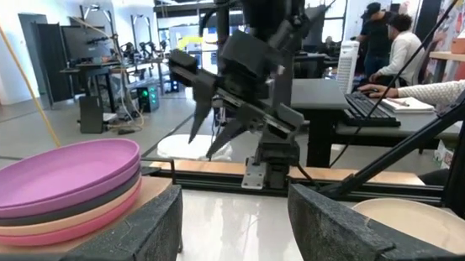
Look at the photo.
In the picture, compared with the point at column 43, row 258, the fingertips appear higher.
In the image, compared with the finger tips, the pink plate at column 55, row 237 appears lower.
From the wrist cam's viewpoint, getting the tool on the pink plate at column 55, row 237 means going down.
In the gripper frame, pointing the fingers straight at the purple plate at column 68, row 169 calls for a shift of 9in to the left and 4in down.
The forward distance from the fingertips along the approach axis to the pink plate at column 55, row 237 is 5in.
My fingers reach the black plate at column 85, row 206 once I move 6in to the left, 4in down and 6in forward.
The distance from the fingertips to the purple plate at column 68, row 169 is 14in.
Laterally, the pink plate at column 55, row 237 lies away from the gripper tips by 7in to the left.
